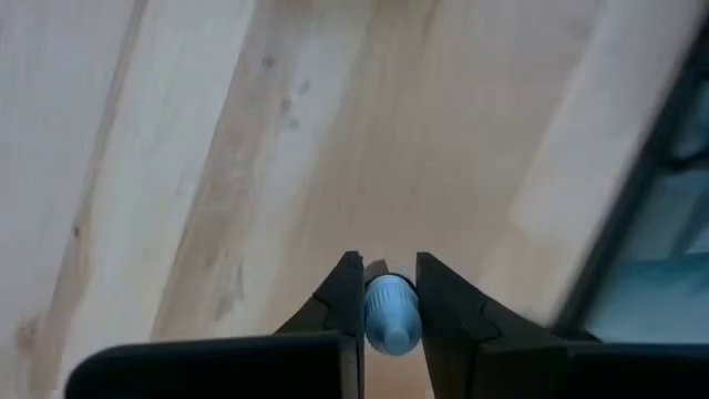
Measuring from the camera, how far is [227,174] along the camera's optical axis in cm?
15.9

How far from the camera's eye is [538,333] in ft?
0.201

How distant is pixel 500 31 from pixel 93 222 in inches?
7.80

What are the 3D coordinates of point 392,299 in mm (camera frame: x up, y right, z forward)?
(-24, 9, 88)

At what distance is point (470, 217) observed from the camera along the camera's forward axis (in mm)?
166

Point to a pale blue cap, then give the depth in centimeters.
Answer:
(390, 313), 8.5 centimeters

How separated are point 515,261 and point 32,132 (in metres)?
0.224

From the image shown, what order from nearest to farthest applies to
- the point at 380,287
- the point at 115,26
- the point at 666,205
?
the point at 380,287 → the point at 115,26 → the point at 666,205

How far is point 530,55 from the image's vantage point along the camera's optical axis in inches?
6.04

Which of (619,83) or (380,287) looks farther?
(619,83)

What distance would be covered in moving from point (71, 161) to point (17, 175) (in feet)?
0.082

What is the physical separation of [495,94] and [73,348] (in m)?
0.231

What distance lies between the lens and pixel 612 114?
0.522 feet

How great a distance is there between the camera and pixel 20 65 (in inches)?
5.84

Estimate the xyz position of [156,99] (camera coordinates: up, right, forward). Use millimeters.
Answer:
(45, -86, 152)

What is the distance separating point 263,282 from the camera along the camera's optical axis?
0.553 feet

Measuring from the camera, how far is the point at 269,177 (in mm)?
160
